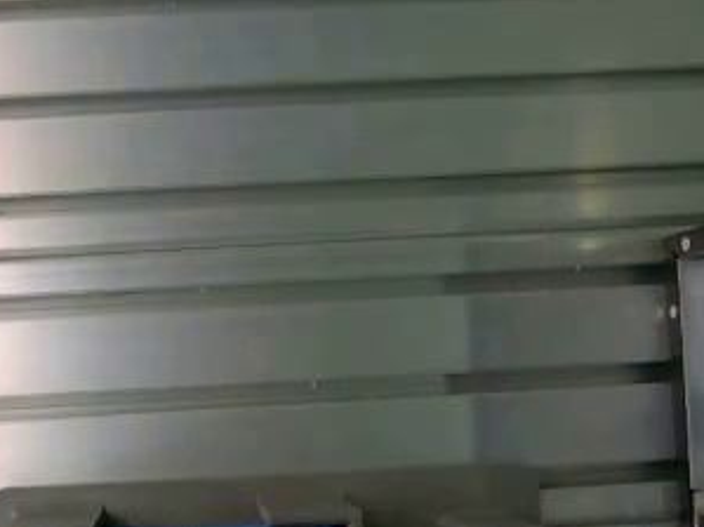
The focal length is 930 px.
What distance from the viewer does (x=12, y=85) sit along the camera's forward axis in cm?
36.1

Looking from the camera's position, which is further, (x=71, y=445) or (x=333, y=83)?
(x=333, y=83)

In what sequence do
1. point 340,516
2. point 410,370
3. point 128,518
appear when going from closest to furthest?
1. point 340,516
2. point 128,518
3. point 410,370

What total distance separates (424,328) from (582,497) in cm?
9.2

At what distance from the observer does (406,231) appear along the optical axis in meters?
0.383

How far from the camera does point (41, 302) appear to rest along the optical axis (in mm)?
355

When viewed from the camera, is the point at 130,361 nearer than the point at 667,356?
Yes

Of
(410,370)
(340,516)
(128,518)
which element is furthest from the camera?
(410,370)

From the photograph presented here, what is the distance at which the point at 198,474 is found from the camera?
35.5 centimetres

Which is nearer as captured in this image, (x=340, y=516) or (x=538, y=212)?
(x=340, y=516)

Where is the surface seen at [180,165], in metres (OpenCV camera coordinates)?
(-0.068, -0.039, 0.369)

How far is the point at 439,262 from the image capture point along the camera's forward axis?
38.4 cm

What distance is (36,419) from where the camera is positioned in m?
0.346

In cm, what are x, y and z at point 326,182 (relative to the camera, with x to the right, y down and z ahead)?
(-1.1, -3.2, 38.0)

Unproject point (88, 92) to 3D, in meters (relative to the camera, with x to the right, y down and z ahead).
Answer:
(-0.105, -0.068, 0.366)

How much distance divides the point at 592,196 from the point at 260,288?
13.9 cm

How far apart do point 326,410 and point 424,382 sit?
0.136 feet

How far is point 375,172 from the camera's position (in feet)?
1.258

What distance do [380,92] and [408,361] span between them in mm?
108

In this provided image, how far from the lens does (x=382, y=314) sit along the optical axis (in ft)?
1.237

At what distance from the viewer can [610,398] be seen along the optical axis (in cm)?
38.9

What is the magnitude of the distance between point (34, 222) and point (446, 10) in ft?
0.613

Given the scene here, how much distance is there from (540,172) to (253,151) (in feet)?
0.382
